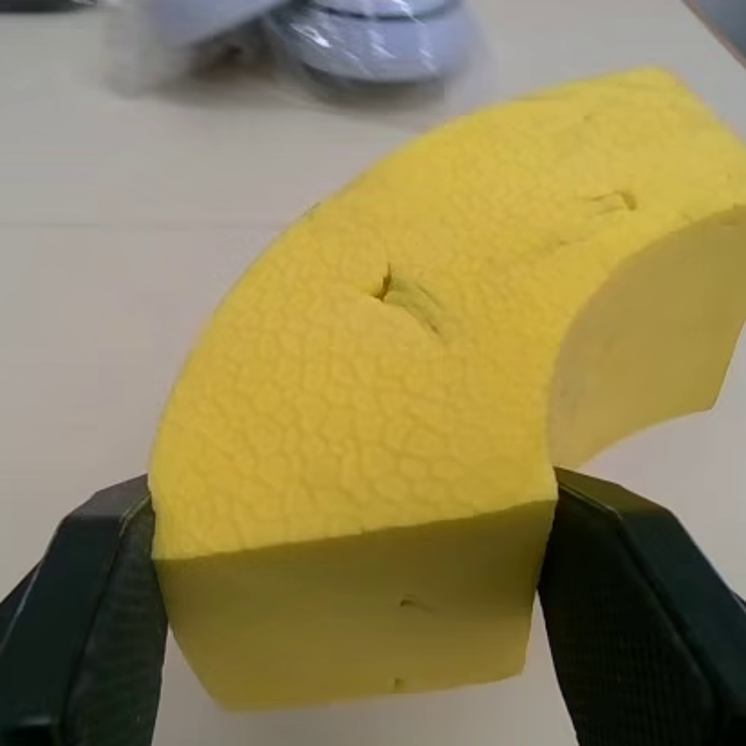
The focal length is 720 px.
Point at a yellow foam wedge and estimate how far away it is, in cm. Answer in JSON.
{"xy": [522, 293], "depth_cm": 8.9}
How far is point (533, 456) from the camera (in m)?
0.078
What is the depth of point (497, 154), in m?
0.104
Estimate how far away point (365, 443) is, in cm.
8.2
